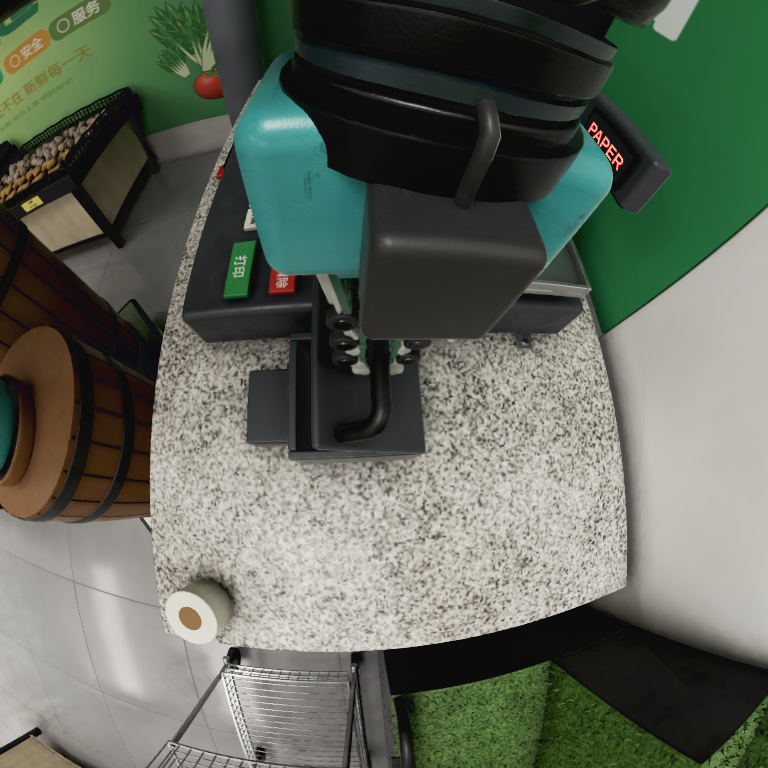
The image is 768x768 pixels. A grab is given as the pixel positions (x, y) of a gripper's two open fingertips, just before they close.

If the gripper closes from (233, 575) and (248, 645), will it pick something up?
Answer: No

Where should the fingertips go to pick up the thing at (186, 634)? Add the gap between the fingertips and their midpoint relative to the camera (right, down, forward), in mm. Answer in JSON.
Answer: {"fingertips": [[179, 579], [228, 637]], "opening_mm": 85, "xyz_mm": [-199, 248, 270]}

